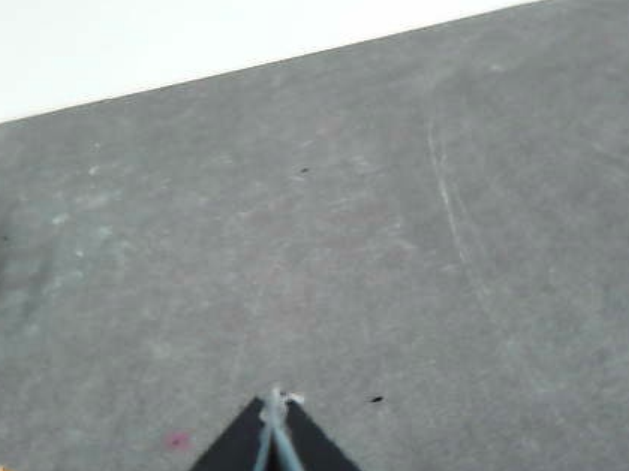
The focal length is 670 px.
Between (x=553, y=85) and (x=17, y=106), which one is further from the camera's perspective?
(x=17, y=106)

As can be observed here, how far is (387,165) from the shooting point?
48.7 cm

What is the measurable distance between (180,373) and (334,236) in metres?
0.135

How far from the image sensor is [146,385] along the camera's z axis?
1.060ft

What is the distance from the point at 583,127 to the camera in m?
0.482

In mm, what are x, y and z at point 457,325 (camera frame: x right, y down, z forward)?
(68, 43, 326)

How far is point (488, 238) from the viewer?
0.384m

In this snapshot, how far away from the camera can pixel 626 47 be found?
1.957 ft

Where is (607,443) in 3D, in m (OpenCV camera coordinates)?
(0.109, 0.078, 0.254)

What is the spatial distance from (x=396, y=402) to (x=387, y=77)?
0.417m

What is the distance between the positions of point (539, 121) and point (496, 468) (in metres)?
0.315

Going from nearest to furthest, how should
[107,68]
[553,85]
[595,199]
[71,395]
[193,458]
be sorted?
[193,458], [71,395], [595,199], [553,85], [107,68]

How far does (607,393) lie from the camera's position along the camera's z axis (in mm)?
275

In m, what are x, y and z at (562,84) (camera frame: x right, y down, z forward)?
(0.193, -0.118, 0.551)

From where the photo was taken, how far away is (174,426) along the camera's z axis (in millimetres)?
296

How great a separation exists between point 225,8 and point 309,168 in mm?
286

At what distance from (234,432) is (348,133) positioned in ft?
1.495

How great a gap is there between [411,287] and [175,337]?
12.7 cm

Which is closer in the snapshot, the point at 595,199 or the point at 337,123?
the point at 595,199

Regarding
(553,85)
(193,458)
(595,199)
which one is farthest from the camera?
(553,85)

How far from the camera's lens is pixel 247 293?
14.85 inches

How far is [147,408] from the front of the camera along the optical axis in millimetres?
309

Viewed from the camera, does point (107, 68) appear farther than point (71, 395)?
Yes
